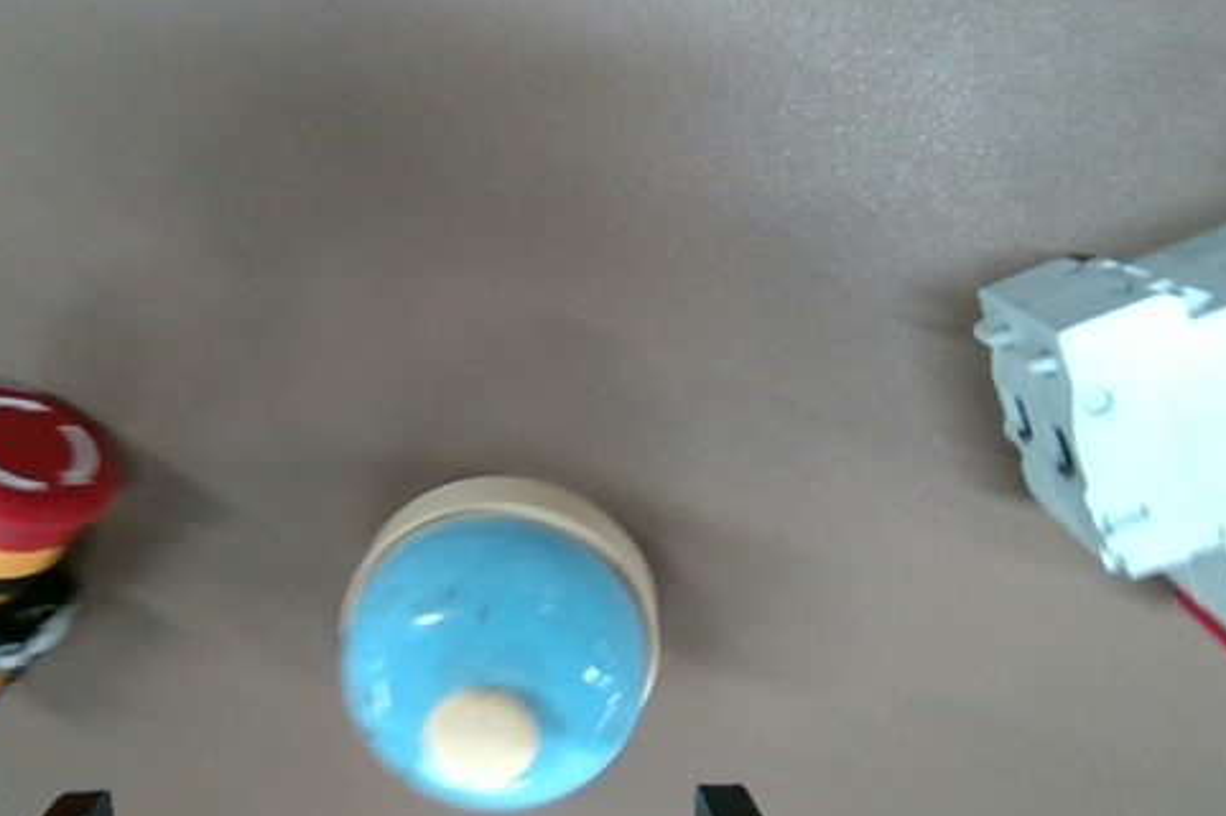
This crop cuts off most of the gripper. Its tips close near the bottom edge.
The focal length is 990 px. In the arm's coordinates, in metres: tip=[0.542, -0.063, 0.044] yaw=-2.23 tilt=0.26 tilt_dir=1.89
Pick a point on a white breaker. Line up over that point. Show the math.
White breaker: at (1135, 371)
Spot straight below the gripper: (420, 751)
Offset right in the picture: about 0.107 m
Offset up in the picture: about 0.072 m
Picture right, in the arm's axes = (cos(yaw), sin(yaw)) = (cos(-2.23), sin(-2.23)) = (-0.612, -0.790)
Picture up, in the arm's axes = (-sin(yaw), cos(yaw)) = (0.790, -0.612)
Move = offset right * picture right + offset up * picture up = 0.107 * (-0.612, -0.790) + 0.072 * (0.790, -0.612) = (-0.009, -0.129) m
Goal = tip + move = (0.542, -0.063) + (-0.009, -0.129) = (0.533, -0.192) m
Distance to move = sqrt((-0.009)^2 + (-0.129)^2) = 0.129 m
Lined up already (within 0.02 m)? 0.129 >= 0.02, so no
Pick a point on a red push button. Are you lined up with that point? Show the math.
Red push button: at (14, 467)
Spot straight below the gripper: (420, 751)
Offset right in the picture: about -0.080 m
Offset up in the picture: about 0.046 m
Picture right, in the arm's axes = (cos(yaw), sin(yaw)) = (cos(-2.23), sin(-2.23)) = (-0.612, -0.790)
Picture up, in the arm's axes = (-sin(yaw), cos(yaw)) = (0.790, -0.612)
Move = offset right * picture right + offset up * picture up = -0.080 * (-0.612, -0.790) + 0.046 * (0.790, -0.612) = (0.085, 0.035) m
Goal = tip + move = (0.542, -0.063) + (0.085, 0.035) = (0.627, -0.028) m
Distance to move = sqrt(0.085^2 + 0.035^2) = 0.092 m
Lined up (within 0.02 m)? 0.092 >= 0.02, so no
